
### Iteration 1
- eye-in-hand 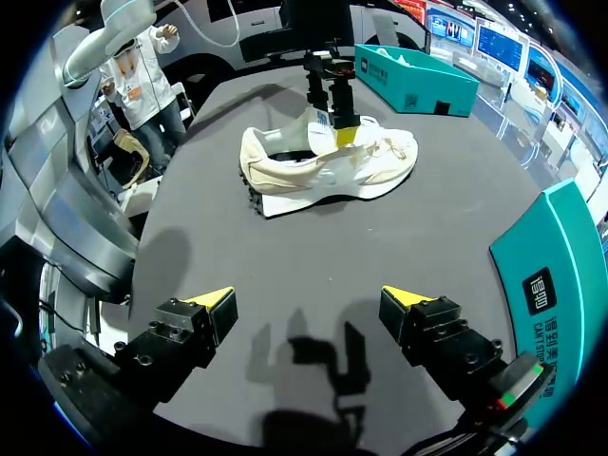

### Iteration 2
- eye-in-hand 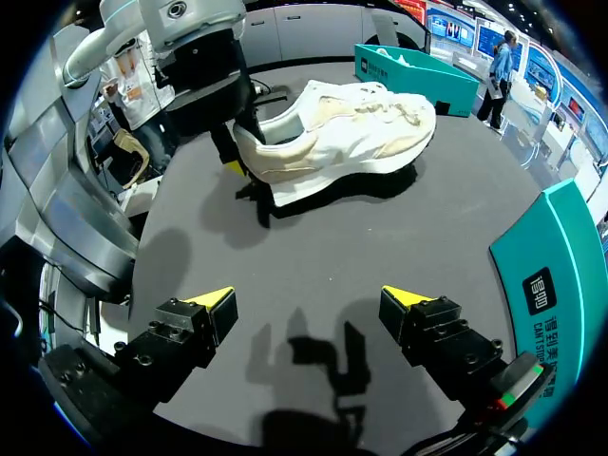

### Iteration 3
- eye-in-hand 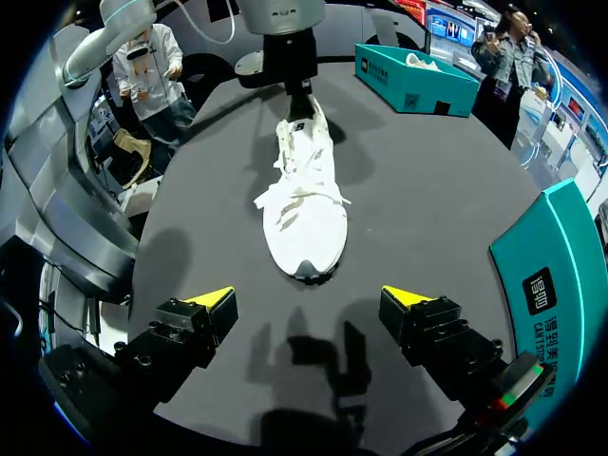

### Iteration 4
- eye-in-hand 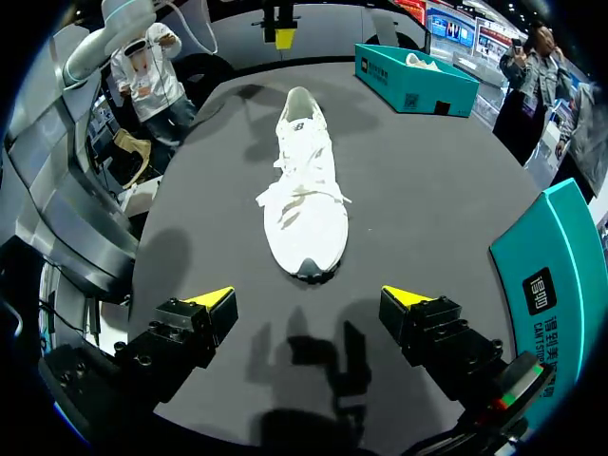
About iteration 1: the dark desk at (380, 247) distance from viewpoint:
25.3 cm
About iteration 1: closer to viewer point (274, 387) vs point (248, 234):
Point (274, 387)
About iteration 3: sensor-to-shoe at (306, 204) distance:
23.3 cm
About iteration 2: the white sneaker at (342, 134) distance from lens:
22.8 cm
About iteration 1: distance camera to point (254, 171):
24.4 cm
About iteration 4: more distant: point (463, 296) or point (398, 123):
Point (398, 123)
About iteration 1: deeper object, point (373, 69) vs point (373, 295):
Point (373, 69)
